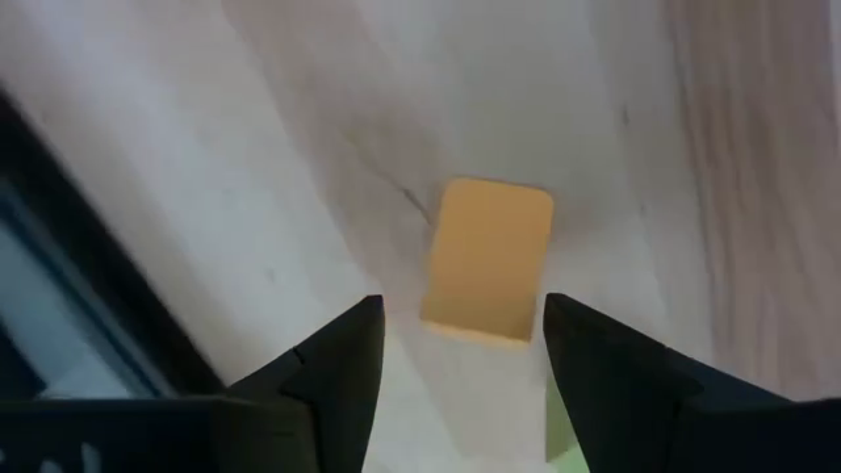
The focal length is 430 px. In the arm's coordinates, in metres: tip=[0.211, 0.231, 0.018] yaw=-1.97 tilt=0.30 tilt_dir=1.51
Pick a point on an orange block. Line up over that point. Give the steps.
Orange block: pixel (489, 258)
Spot straight below the gripper: (473, 288)
Error right in the picture ≈ 0.003 m
Error up in the picture ≈ 0.008 m
Picture right, in the arm's axes = (cos(yaw), sin(yaw)) = (cos(-1.97), sin(-1.97)) = (-0.389, -0.921)
Picture up, in the arm's axes = (-sin(yaw), cos(yaw)) = (0.921, -0.389)
Move = error right * picture right + error up * picture up = 0.003 * (-0.389, -0.921) + 0.008 * (0.921, -0.389) = (0.006, -0.006) m
Goal = tip + move = (0.211, 0.231) + (0.006, -0.006) = (0.217, 0.225) m
Distance to move = sqrt(0.006^2 + (-0.006)^2) = 0.008 m
Already lined up (within 0.02 m)? 0.008 < 0.02, so yes
